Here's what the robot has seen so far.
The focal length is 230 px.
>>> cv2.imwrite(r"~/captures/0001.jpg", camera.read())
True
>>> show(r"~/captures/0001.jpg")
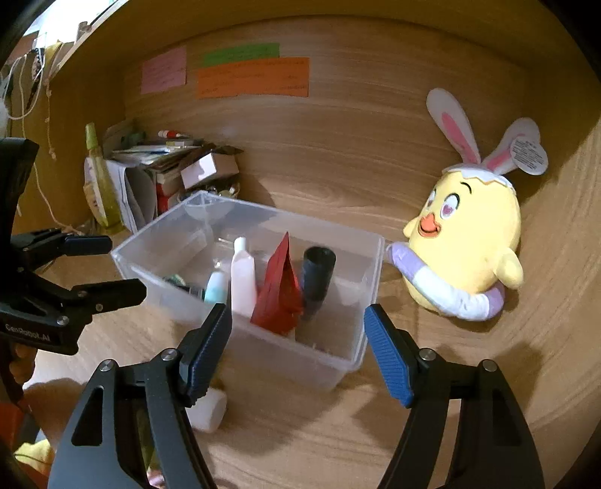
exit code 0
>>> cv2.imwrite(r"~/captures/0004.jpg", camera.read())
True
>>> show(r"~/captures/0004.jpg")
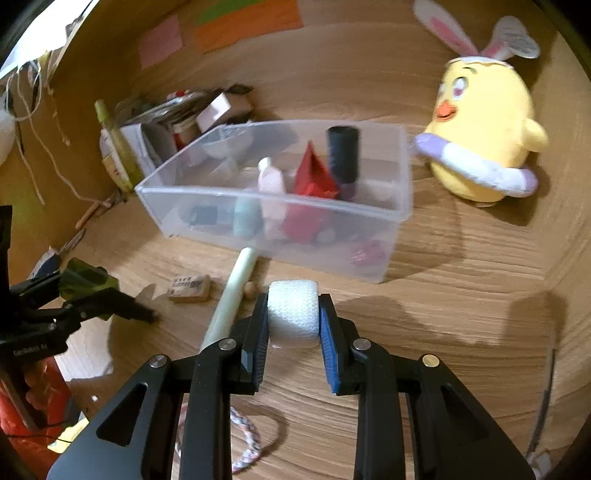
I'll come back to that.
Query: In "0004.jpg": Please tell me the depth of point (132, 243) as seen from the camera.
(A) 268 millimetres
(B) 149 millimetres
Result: (A)
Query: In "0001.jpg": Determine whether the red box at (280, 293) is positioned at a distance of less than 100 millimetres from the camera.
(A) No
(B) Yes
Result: (A)
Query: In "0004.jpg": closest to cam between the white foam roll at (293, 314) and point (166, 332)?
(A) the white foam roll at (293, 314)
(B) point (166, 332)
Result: (A)
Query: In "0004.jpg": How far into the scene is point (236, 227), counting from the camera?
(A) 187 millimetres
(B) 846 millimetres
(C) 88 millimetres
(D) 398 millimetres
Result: (A)
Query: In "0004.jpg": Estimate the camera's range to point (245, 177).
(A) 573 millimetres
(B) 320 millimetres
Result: (B)
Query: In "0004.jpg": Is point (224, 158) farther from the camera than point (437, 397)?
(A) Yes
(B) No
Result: (A)
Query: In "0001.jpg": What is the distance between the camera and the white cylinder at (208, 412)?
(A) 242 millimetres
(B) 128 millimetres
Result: (B)
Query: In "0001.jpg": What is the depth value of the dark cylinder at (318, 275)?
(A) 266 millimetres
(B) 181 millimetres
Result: (B)
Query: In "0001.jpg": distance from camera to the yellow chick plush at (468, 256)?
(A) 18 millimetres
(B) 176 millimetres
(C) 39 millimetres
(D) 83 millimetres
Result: (B)
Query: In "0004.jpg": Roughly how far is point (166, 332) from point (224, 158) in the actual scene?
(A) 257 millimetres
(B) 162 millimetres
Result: (A)
